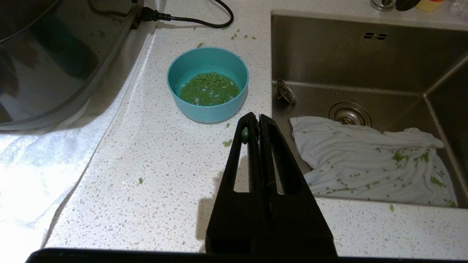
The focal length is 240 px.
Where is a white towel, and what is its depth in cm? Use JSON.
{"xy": [365, 160], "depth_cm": 49.4}
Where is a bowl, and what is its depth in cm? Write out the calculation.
Position in the image: (207, 84)
Edge pixels: (168, 85), (247, 85)
Apparent size = 247 - 168 = 79 px
True size ≈ 10.4 cm
Distance = focal length × true size / apparent size = 240 × 10.4 / 79 = 31.6 cm
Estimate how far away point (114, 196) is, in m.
0.268
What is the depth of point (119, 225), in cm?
25.3
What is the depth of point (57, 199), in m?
0.263
